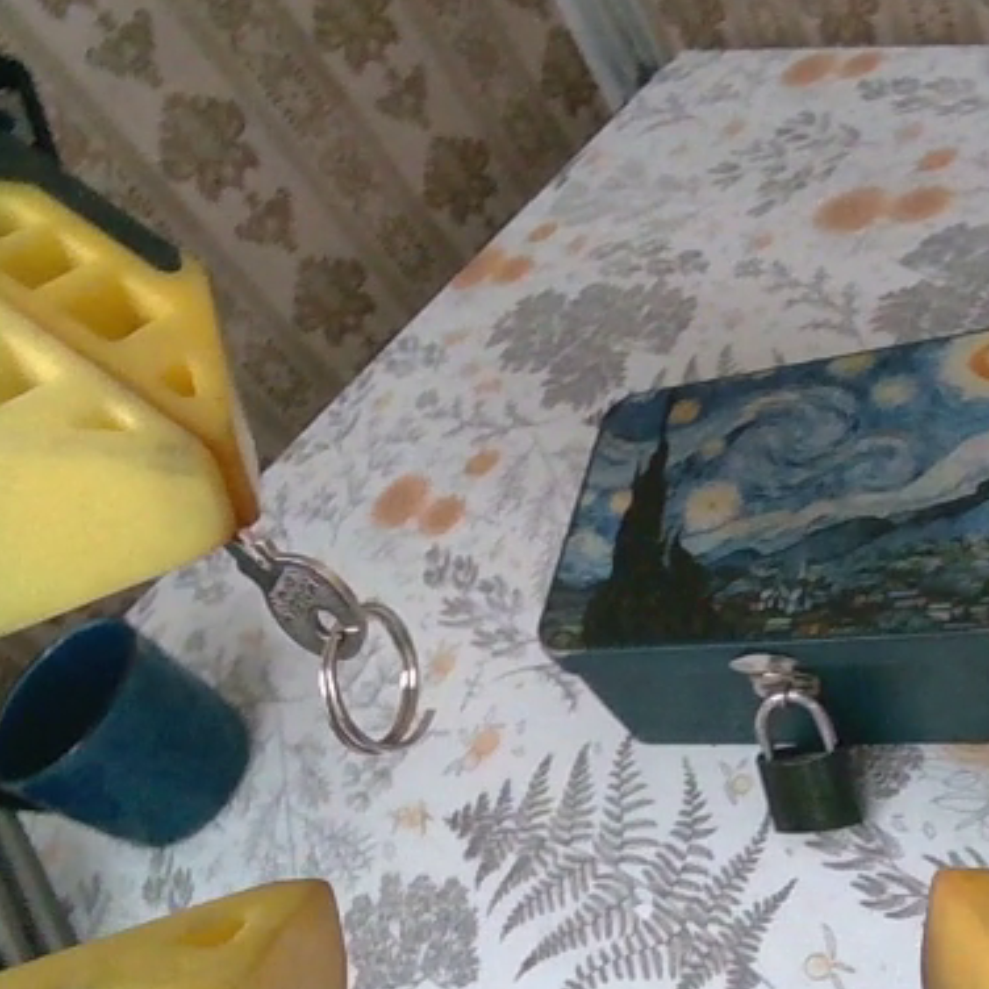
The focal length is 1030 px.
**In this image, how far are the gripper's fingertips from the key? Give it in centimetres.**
~6.5 cm.

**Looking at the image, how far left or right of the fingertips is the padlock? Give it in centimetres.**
Right 6.3 cm.

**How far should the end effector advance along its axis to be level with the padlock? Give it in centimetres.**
~21.0 cm.

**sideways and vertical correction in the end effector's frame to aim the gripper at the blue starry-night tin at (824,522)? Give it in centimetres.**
Right 7.0 cm, down 7.2 cm.

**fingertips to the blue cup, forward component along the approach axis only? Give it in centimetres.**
~30.3 cm.

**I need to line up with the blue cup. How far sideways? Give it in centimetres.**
Left 22.2 cm.

